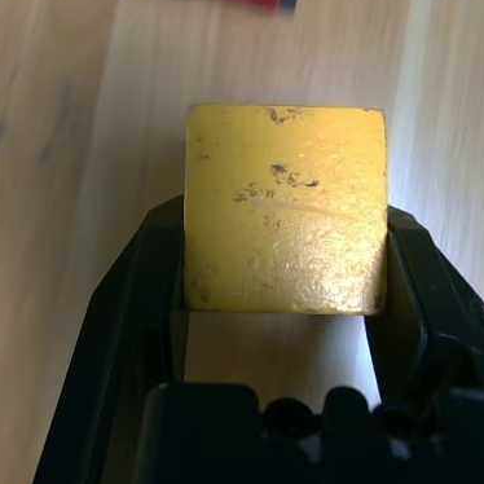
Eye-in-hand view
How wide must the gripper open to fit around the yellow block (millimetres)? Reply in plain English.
I'd say 38 millimetres.
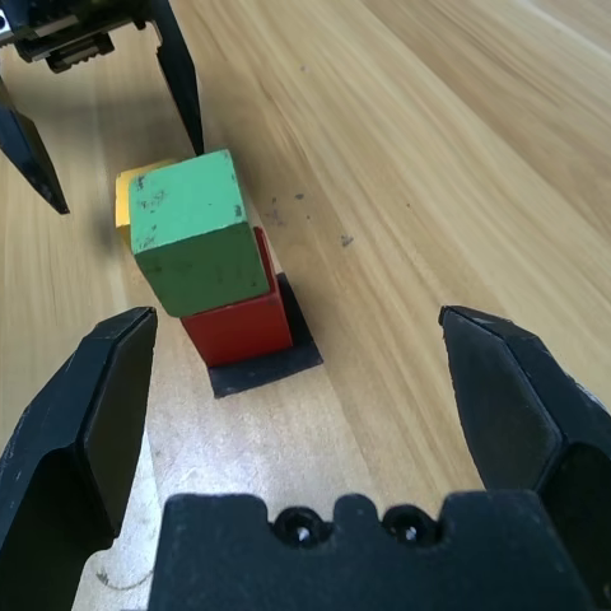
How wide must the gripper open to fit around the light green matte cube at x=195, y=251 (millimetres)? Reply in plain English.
I'd say 39 millimetres.
